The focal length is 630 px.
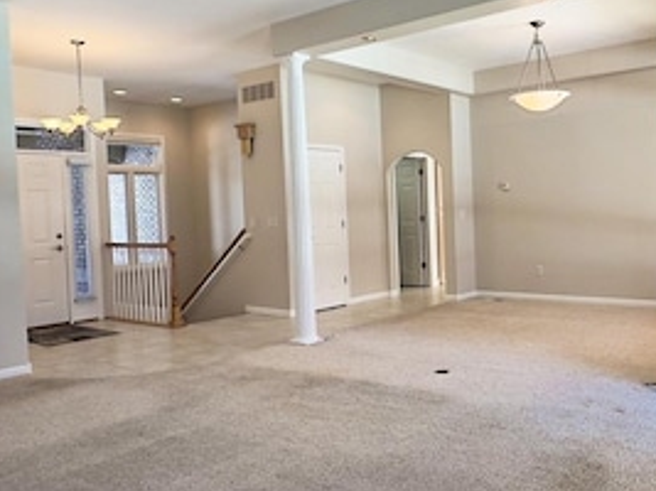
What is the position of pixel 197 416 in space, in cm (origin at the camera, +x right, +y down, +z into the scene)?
(-75, 103, 409)

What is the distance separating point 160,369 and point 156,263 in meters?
2.77

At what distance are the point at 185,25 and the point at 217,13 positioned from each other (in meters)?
0.49

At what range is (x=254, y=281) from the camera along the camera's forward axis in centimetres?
824

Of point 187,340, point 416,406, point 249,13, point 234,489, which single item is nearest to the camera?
point 234,489

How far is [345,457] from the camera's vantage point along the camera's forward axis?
321 cm

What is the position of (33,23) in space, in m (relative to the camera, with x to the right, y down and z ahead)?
(-2.48, -1.95, 5.95)

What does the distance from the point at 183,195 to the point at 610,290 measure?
6.70 meters

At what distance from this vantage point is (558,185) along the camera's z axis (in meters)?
7.46

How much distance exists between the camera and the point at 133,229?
9847 millimetres

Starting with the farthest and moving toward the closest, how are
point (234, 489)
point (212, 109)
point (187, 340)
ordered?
1. point (212, 109)
2. point (187, 340)
3. point (234, 489)

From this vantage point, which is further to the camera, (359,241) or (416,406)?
(359,241)

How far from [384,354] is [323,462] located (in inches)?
87.8

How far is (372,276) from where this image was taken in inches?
340

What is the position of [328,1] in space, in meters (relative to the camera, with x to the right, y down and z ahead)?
(0.04, -2.05, 5.30)

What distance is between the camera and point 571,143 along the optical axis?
731 cm

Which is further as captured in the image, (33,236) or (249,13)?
(33,236)

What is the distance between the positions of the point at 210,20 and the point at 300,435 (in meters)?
3.86

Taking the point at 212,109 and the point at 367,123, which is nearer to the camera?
the point at 367,123

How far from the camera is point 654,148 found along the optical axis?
6.61m

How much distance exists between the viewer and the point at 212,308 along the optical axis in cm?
877

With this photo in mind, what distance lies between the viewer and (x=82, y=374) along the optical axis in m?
5.48

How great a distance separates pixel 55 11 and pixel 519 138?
5177mm
